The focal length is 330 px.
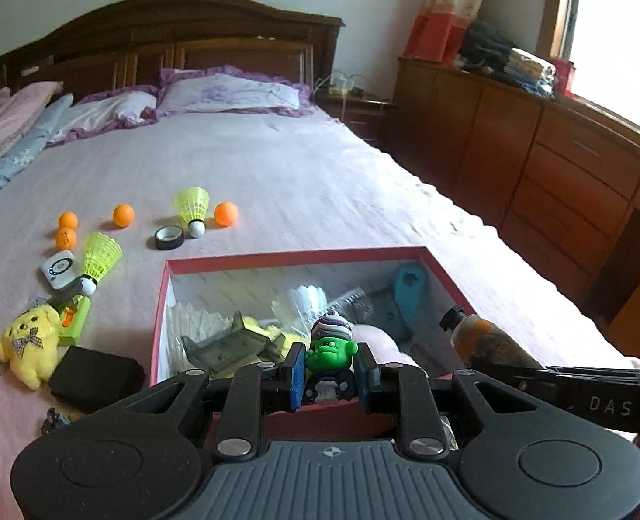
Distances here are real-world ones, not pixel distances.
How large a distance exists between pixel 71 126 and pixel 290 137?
97.3 centimetres

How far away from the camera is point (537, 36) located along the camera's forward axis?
1.19 metres

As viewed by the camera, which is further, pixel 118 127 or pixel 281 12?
pixel 281 12

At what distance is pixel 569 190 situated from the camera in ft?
3.23

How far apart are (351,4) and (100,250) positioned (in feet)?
6.47

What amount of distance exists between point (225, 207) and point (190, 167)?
0.30 m

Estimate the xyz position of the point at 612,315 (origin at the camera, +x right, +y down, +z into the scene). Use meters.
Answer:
(1.374, 0.246, 1.060)

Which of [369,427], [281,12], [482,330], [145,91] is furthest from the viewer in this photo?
[281,12]

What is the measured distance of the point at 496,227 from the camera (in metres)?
1.37

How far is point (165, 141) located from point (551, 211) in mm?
1443

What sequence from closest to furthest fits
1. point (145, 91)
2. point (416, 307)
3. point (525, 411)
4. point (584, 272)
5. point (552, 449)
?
point (552, 449) < point (525, 411) < point (416, 307) < point (584, 272) < point (145, 91)

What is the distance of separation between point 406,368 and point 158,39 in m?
1.91

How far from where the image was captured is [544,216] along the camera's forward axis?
43.89 inches

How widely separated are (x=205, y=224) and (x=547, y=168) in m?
1.28

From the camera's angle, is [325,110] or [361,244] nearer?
[361,244]

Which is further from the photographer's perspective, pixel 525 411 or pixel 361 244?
pixel 361 244

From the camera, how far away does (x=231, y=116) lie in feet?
3.98

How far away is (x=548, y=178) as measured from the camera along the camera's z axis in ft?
3.50

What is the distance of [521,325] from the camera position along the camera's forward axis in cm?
40.0

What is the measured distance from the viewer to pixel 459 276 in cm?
48.0

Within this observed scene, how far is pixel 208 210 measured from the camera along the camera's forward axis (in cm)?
56.5

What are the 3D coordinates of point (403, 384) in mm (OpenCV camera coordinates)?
(24, 36, 87)

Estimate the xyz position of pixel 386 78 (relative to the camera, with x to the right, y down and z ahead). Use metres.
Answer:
(0.422, -1.193, 1.876)
